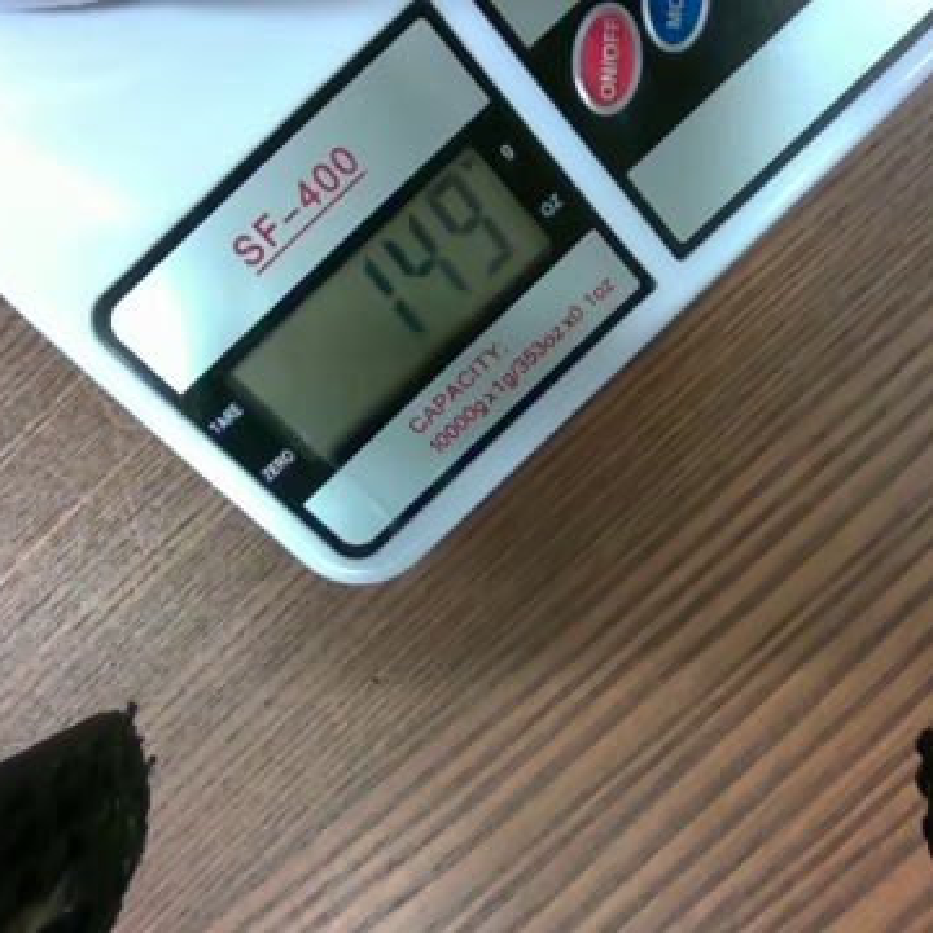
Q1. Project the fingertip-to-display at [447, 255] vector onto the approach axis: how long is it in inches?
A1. 2.4

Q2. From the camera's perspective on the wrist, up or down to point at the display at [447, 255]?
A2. up

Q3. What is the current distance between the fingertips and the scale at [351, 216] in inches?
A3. 3.3

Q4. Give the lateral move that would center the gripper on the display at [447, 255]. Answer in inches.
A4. 0.6 left

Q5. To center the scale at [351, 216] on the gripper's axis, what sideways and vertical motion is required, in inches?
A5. 1.2 left, 2.0 up

